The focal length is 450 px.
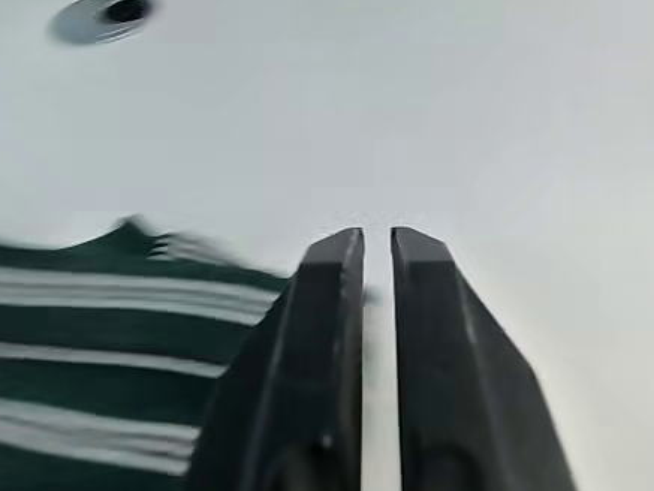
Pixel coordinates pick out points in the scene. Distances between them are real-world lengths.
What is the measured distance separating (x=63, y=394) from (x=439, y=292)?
0.109m

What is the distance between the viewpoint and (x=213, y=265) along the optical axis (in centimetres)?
14.4

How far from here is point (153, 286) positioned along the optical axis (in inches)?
5.46

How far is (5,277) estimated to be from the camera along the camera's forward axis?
150mm

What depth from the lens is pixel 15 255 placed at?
15.3 centimetres

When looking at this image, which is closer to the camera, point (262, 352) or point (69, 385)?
point (262, 352)

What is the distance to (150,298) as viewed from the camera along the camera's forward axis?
0.137 m

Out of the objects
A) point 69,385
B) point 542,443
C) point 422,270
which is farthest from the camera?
point 69,385

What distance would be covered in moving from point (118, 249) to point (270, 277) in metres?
0.050

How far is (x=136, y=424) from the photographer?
120mm

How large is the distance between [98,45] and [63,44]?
0.020m

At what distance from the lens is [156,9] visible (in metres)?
0.254

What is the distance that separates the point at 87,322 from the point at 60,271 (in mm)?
22

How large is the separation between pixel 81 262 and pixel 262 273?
0.183 ft

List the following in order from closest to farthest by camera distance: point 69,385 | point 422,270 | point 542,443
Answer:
point 542,443 → point 422,270 → point 69,385

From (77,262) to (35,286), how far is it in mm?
13

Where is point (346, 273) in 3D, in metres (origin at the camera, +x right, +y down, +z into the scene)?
(0.003, 0.005, 0.075)

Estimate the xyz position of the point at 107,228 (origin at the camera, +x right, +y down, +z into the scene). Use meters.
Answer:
(-0.072, -0.006, 0.156)

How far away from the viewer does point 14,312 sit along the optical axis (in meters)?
0.141

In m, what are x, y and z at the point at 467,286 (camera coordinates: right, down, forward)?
(0.023, 0.007, 0.072)

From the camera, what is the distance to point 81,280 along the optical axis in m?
0.142

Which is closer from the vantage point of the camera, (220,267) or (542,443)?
(542,443)
